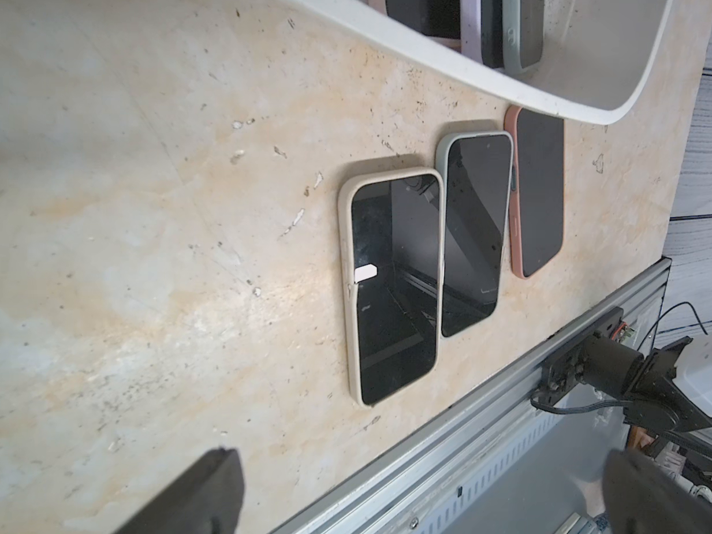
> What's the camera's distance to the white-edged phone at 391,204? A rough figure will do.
roughly 24 cm
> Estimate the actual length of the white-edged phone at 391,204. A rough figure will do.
roughly 15 cm
